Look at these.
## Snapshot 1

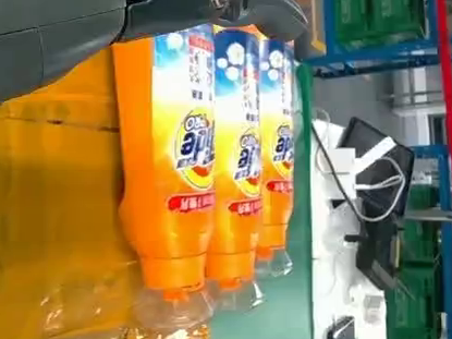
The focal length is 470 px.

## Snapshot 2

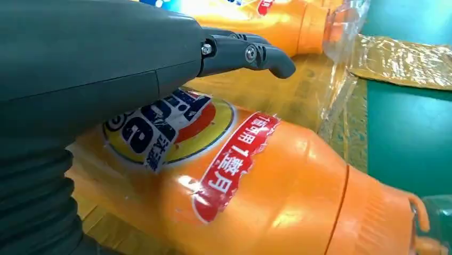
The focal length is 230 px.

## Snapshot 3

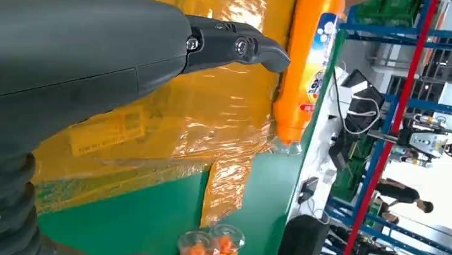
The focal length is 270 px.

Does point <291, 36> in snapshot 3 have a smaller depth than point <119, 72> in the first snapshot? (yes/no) no
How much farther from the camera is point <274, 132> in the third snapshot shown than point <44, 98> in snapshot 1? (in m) 0.247 meters
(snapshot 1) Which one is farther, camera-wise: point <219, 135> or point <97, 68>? point <219, 135>
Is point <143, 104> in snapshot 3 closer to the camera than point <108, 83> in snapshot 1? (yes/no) yes
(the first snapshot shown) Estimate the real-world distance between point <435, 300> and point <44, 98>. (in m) 2.369 meters
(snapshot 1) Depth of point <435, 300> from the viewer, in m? 2.301 meters
